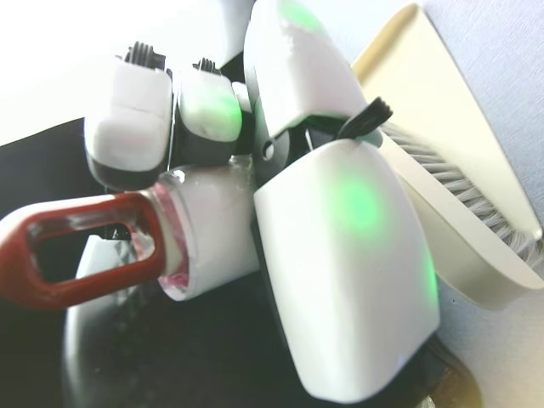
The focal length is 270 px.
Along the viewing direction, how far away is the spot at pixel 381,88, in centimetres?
about 24.6 centimetres
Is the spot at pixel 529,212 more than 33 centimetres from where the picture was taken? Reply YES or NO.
NO
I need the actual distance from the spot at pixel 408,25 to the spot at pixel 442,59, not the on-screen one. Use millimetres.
about 43 millimetres
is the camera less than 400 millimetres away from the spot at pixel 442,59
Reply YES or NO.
YES
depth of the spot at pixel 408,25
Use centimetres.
about 20.2 centimetres
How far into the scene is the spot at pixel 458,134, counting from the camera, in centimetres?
about 19.4 centimetres
